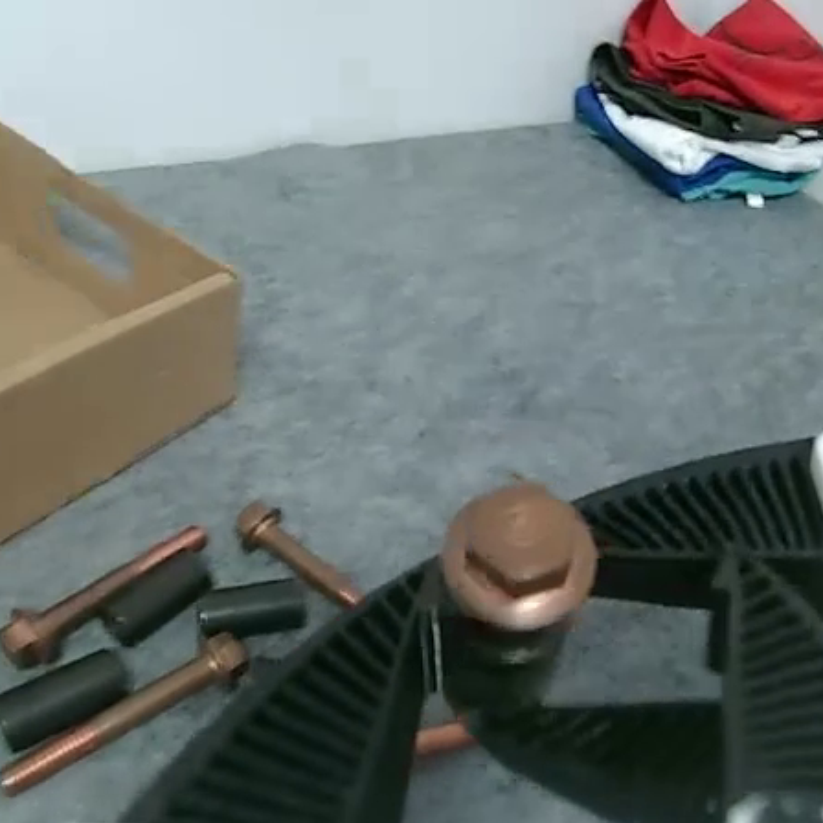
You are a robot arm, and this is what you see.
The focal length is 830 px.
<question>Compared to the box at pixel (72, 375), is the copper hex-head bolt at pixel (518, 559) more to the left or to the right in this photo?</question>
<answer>right</answer>
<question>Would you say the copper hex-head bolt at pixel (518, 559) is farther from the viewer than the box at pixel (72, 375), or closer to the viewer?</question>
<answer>closer</answer>
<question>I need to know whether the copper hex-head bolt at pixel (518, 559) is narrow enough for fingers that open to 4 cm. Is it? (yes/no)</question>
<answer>Yes.</answer>
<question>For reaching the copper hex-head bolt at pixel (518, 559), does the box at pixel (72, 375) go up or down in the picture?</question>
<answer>down</answer>
